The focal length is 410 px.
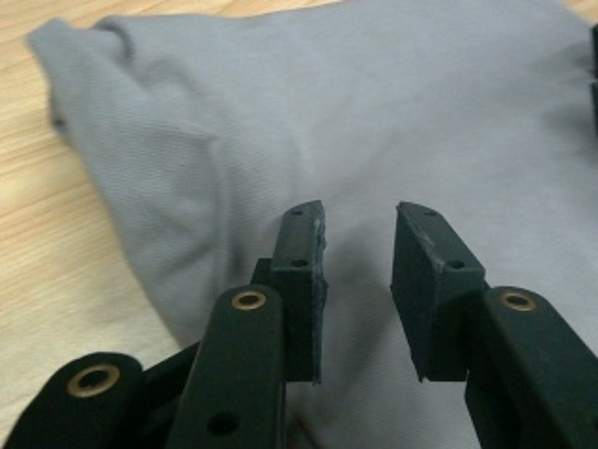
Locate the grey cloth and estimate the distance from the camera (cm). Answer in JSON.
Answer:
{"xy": [449, 113], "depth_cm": 15.2}

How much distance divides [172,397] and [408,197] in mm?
87

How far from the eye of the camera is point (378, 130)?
145mm

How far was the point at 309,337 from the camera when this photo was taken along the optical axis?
0.076 m

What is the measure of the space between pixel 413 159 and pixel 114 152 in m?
0.098

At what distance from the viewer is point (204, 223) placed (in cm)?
11.0

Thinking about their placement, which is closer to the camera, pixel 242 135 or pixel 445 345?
pixel 445 345

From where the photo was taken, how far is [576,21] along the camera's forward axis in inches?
7.27

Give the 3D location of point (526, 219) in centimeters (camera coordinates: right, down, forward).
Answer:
(7.6, -0.2, 13.1)

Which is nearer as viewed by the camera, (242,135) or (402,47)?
(242,135)

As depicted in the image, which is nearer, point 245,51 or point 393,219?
point 393,219

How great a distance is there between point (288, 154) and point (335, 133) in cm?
2.5

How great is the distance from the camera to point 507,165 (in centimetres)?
14.2

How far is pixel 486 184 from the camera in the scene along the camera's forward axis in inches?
5.42

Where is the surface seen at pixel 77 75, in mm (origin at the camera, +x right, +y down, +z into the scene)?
(-73, -49, 138)

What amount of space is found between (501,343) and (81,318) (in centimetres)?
10.6

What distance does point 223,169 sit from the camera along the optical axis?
0.116m

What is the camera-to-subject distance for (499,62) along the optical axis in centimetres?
16.8
